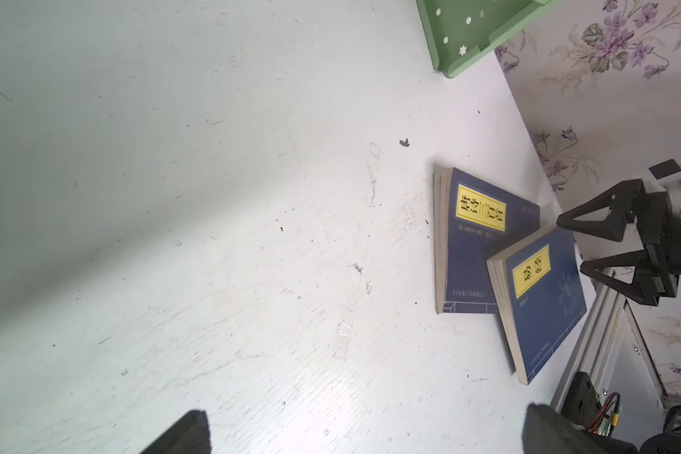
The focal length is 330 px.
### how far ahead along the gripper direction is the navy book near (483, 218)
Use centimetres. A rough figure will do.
26 centimeters

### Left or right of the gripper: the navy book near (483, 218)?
Right

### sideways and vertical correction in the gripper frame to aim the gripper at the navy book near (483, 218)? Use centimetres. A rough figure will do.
Right 13 centimeters, down 5 centimeters

